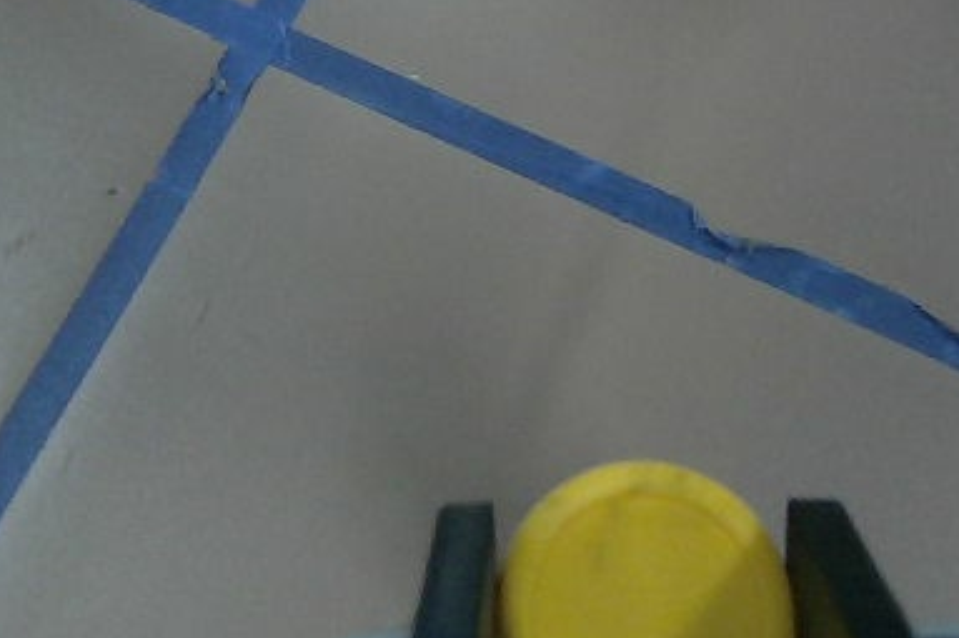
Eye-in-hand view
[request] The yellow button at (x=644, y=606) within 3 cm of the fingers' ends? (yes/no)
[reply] Yes.
